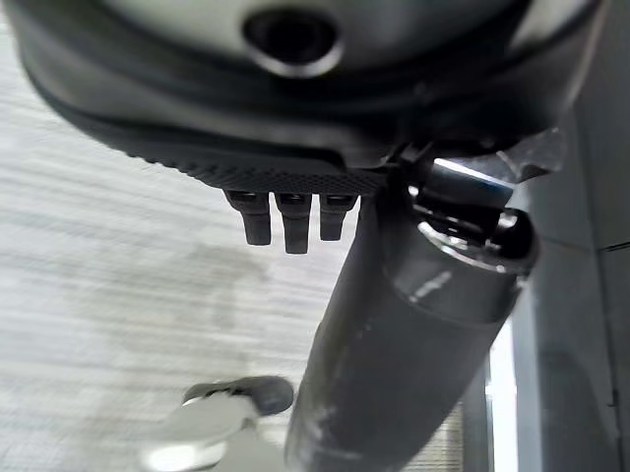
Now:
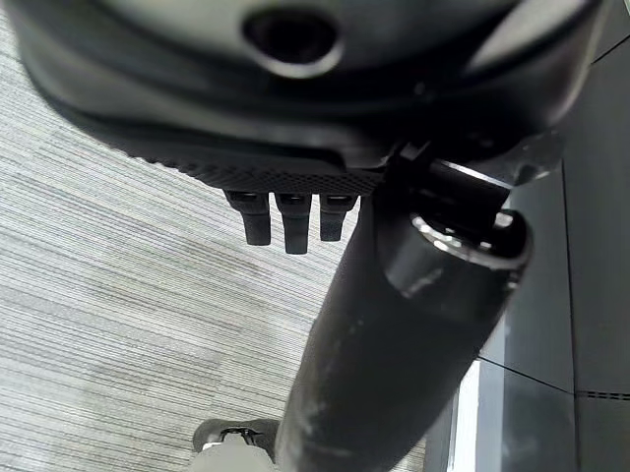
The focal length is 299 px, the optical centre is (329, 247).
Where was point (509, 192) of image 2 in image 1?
on the gripper
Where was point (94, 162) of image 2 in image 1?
hidden
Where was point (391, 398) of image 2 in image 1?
on the gripper
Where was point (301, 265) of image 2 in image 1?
hidden
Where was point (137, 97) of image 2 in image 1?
on the gripper
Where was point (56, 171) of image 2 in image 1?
hidden
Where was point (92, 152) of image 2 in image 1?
hidden
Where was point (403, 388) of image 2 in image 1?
on the gripper
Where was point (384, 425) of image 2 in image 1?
on the gripper
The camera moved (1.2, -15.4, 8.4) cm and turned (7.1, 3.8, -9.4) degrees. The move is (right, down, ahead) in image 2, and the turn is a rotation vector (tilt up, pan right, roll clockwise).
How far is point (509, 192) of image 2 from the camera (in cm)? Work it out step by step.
In image 1: it moves with the camera, so can't triangulate
Depth ≈ 6.0 cm
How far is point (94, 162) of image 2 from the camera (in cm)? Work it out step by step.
In image 1: hidden, so can't triangulate
Depth ≈ 56.2 cm
